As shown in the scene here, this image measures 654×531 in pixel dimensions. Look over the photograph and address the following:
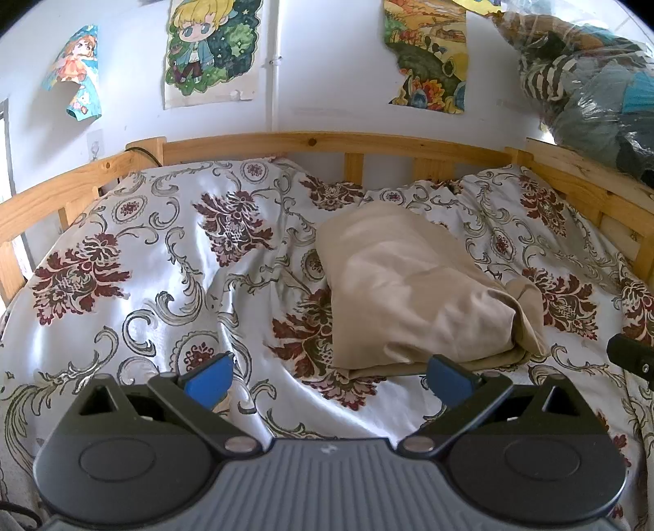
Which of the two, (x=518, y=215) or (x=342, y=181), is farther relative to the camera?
(x=342, y=181)

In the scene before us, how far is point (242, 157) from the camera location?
2.268ft

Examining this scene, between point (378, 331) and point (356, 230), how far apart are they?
6.81 inches

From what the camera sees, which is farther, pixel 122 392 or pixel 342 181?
pixel 342 181

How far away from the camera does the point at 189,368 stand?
28.8 cm

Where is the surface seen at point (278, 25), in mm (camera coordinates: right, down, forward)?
(-135, -675, 572)

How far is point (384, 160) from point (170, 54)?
678mm

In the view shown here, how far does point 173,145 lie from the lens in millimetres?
651

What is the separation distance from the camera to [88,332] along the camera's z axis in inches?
9.10

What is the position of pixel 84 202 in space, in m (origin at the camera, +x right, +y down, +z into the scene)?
(-0.471, -0.154, 0.423)

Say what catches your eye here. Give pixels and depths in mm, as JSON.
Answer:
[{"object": "floral bedspread", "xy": [155, 266], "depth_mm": 368}, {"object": "wooden bed rail", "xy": [311, 143], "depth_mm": 700}, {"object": "beige garment", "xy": [413, 290], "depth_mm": 320}]

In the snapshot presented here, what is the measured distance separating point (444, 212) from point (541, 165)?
0.428 metres

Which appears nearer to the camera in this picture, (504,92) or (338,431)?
(338,431)

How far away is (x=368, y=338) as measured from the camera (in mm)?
286

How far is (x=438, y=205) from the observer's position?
0.661 metres

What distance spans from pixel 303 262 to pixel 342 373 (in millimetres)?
237

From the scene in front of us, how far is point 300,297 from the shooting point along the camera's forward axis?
42.3 cm

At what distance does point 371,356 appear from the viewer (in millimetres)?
286
